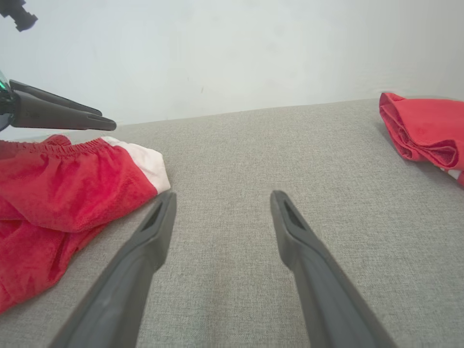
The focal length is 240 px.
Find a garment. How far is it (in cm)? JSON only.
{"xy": [30, 197], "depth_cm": 17.3}
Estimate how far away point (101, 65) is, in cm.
60.3
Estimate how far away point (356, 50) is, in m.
0.51
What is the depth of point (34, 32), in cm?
56.9
